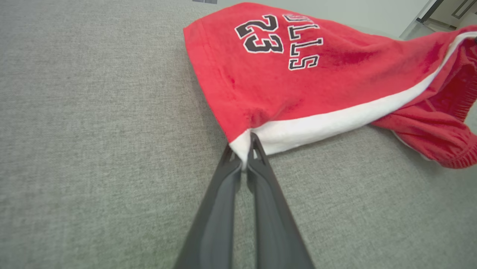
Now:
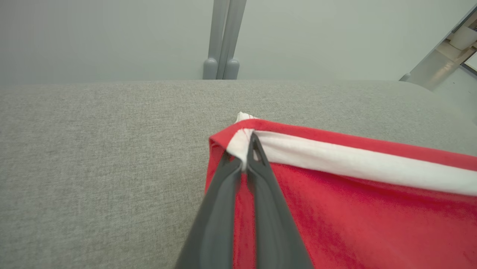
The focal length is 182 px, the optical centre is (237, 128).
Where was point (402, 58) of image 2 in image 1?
[385, 22]
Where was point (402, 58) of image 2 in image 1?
[385, 23]
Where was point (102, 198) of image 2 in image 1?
[80, 19]
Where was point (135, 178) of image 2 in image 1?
[104, 15]
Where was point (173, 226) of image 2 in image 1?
[124, 32]
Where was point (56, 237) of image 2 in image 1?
[48, 27]
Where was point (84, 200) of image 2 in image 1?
[68, 18]
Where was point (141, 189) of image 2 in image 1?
[107, 19]
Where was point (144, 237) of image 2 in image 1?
[103, 33]
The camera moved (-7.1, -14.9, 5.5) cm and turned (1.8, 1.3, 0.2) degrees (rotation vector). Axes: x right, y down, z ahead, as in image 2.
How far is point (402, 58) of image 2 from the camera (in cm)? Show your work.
Match in image 1: (385, 23)
Lens distortion: too large to triangulate
Depth ≈ 76.4 cm
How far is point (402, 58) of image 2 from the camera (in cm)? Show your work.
Match in image 1: (385, 23)
Lens distortion: too large to triangulate
Depth ≈ 76.6 cm
